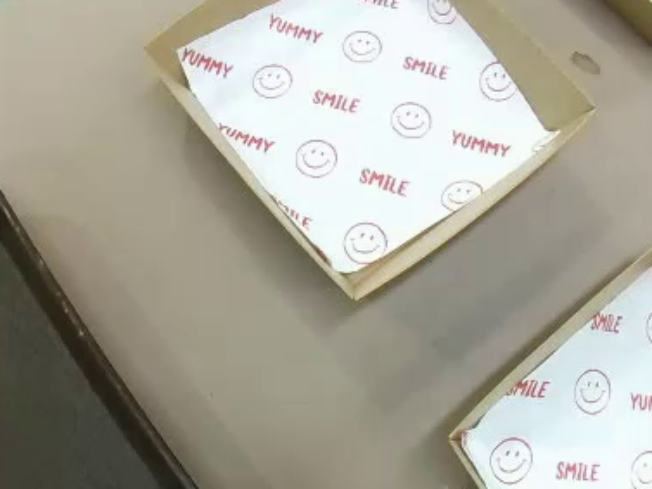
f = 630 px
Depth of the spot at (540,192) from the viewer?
~0.270 m
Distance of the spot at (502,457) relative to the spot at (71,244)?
~0.202 m
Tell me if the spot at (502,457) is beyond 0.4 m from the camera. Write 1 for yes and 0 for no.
0
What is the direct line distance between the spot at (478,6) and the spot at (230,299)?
~0.174 m
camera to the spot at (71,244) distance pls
~0.265 m
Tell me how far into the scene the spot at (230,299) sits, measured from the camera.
~0.257 m
